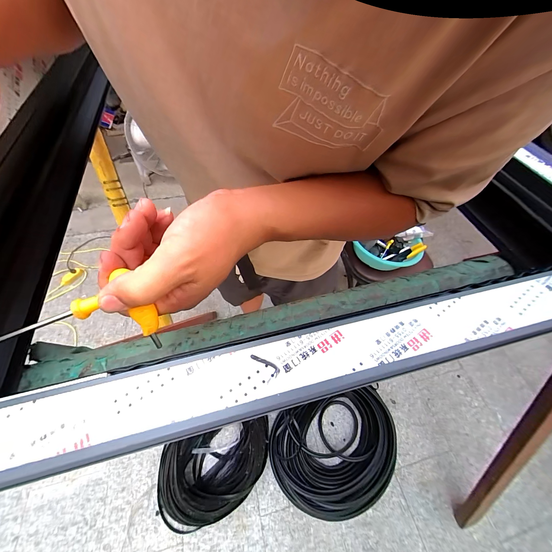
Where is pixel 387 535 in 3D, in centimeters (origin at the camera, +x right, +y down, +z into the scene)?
(46.2, 108.0, 98.5)

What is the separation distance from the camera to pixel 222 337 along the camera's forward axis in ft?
0.781

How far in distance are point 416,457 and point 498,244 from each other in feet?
4.165

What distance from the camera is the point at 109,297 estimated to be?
160mm

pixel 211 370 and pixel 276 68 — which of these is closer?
pixel 211 370

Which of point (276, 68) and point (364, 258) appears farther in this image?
point (364, 258)

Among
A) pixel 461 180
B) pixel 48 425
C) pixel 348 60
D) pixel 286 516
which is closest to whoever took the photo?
pixel 48 425

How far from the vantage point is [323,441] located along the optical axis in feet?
3.661

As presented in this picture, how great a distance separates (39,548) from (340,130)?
168.7cm

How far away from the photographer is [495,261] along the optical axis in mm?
316

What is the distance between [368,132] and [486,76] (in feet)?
0.246

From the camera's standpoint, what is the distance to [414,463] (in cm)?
113.1

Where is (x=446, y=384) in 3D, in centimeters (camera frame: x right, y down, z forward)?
(95.5, 61.0, 132.5)

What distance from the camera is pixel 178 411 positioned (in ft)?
0.445

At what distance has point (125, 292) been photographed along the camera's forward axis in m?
0.155

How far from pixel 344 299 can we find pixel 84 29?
354 mm

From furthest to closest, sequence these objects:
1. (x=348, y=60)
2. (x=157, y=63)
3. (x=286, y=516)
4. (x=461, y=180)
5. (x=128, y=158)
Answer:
(x=128, y=158), (x=286, y=516), (x=461, y=180), (x=157, y=63), (x=348, y=60)

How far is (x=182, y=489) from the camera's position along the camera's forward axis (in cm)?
90.9

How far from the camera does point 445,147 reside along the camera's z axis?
184 mm

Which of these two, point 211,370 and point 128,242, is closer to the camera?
point 211,370

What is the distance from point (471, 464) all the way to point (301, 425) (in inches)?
33.94

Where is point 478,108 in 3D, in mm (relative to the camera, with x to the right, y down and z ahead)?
(135, -111, 157)

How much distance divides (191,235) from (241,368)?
95 mm
